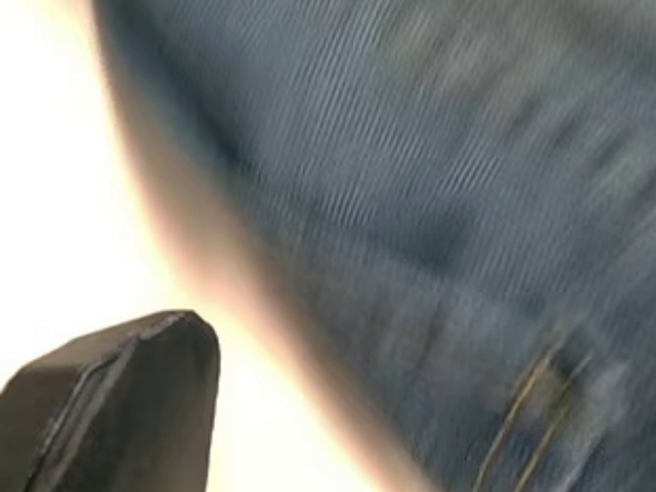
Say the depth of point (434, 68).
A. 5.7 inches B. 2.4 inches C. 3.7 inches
A. 5.7 inches
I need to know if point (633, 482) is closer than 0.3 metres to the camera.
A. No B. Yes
B. Yes
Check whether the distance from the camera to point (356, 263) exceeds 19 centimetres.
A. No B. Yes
A. No
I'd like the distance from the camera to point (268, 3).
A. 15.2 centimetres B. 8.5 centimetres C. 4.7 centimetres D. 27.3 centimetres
A. 15.2 centimetres
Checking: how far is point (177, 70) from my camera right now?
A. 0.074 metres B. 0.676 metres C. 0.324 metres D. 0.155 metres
D. 0.155 metres
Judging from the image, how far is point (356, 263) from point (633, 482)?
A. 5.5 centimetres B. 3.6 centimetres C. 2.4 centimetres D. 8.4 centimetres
A. 5.5 centimetres
